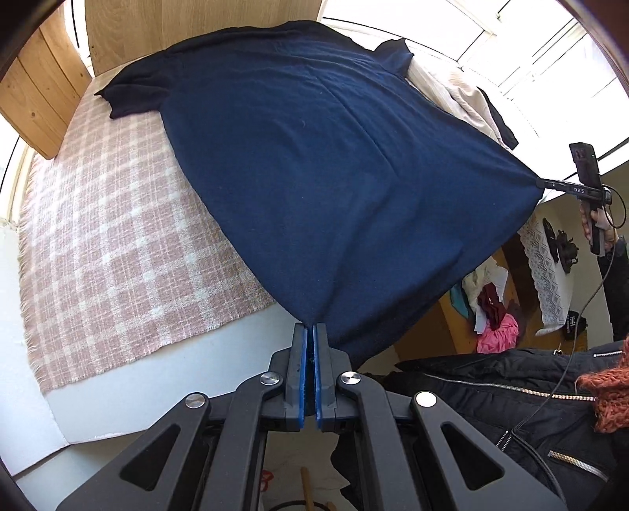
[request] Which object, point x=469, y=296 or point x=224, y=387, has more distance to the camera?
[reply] point x=469, y=296
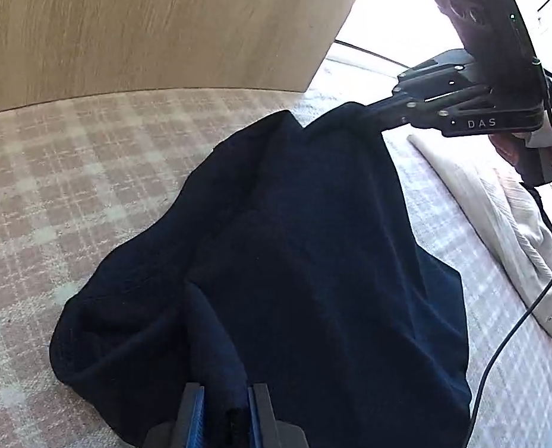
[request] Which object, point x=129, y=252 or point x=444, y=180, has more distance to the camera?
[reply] point x=444, y=180
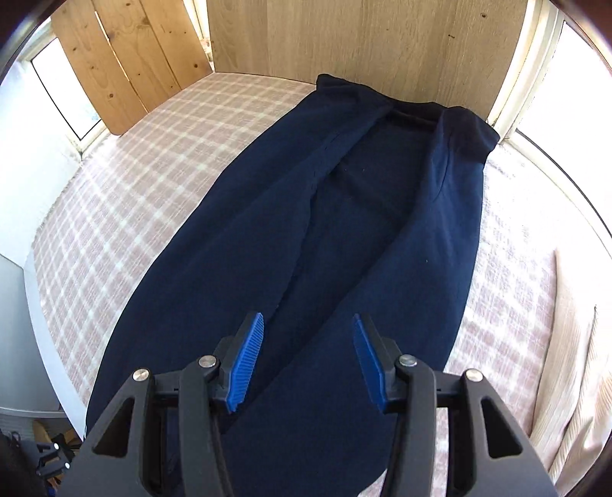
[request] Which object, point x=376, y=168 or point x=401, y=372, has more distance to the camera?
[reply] point x=376, y=168
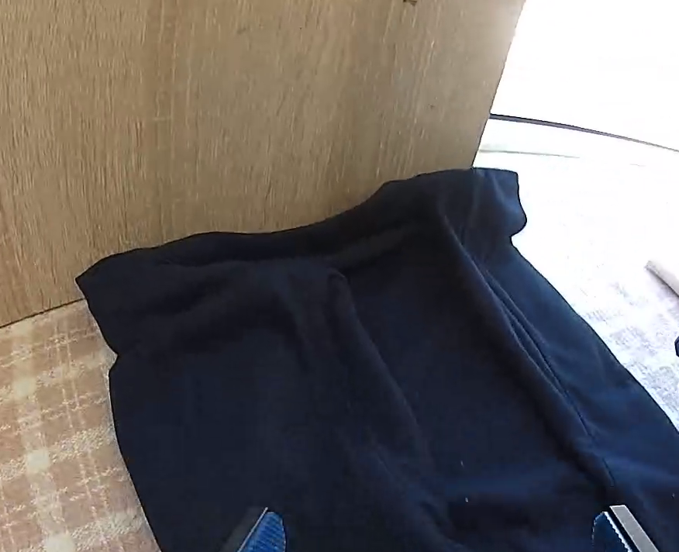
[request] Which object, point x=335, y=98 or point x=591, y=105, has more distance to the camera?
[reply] point x=591, y=105
